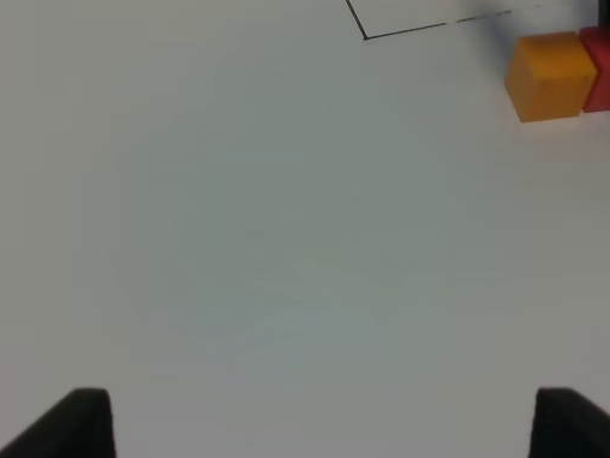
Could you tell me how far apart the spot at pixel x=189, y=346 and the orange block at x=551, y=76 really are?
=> 26.1cm.
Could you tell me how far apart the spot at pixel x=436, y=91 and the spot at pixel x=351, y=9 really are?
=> 10.6cm.
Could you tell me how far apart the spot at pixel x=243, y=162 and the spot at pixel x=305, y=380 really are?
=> 15.0cm.
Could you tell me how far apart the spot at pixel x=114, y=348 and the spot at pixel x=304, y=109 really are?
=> 19.6cm.
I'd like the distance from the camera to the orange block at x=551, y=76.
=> 43.3cm.
